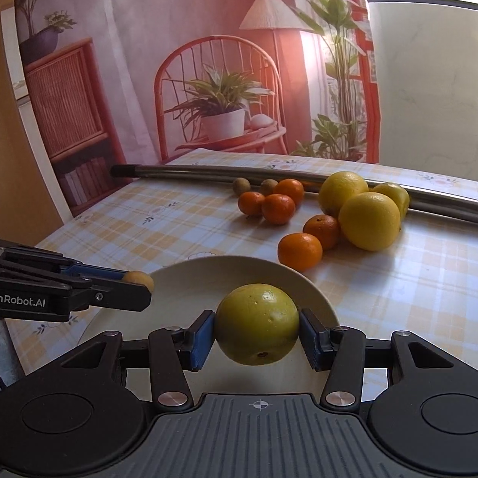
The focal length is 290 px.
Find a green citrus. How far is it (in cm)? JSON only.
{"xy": [258, 323], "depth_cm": 12.0}
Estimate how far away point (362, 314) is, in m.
0.208
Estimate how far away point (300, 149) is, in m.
0.984
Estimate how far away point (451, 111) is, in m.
0.964
